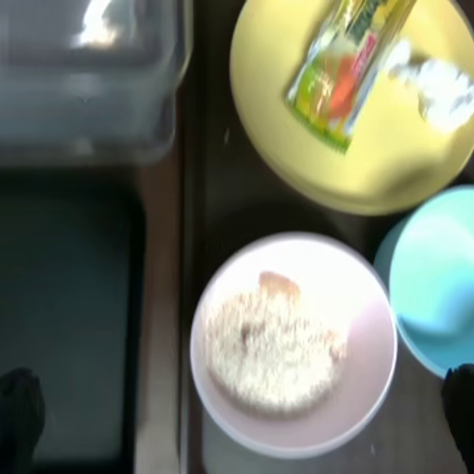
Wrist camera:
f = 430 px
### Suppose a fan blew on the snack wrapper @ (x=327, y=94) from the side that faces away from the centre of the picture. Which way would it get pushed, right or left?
Left

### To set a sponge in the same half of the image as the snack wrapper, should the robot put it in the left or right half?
Right

